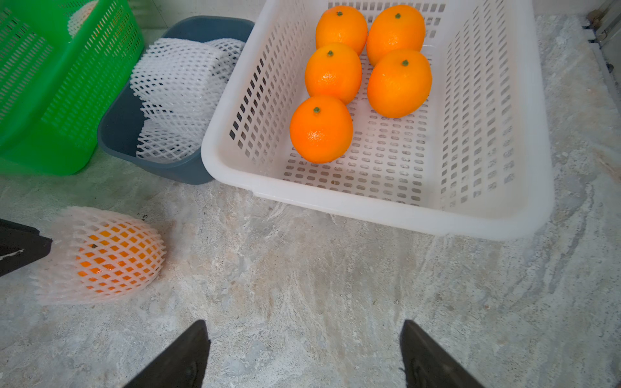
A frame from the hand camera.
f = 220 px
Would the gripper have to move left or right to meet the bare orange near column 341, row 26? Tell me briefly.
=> The bare orange near column 341, row 26? right.
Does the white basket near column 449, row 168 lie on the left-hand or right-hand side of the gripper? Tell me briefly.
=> I'd say right.
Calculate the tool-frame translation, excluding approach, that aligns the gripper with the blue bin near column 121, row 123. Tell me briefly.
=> 25.1 cm left and 4.8 cm up, roughly.
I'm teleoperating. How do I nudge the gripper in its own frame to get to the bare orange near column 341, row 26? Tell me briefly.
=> Shift 5.3 cm right, 15.9 cm up and 30.4 cm forward.
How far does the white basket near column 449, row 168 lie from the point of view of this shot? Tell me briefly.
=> Roughly 24.0 cm.
